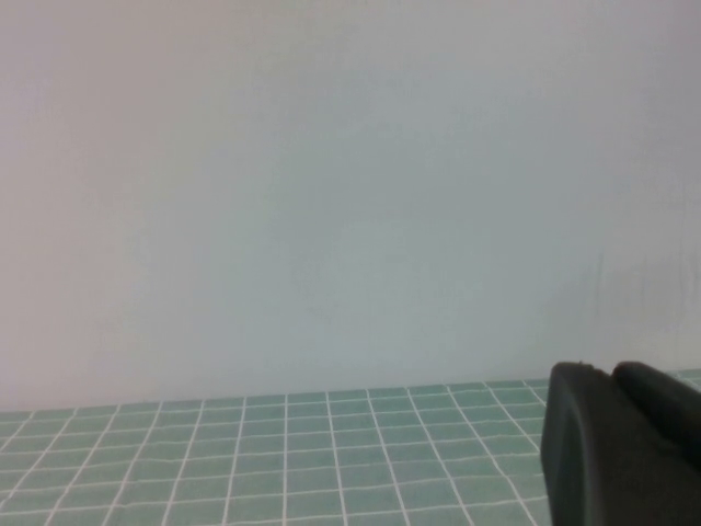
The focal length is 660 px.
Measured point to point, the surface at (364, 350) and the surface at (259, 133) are 25.5 cm apart.
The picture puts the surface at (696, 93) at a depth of 66.8 cm.
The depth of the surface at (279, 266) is 68.0 cm.
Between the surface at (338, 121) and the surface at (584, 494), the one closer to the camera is the surface at (584, 494).
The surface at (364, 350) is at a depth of 71.8 cm.
